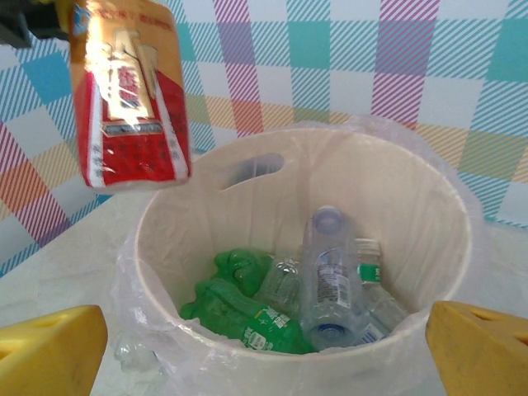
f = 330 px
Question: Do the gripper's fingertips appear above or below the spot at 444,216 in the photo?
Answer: below

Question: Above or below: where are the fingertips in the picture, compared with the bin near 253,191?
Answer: below

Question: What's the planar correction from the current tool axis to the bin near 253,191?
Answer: left: 1.1 cm, then down: 9.7 cm

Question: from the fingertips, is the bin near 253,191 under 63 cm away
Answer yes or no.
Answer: yes

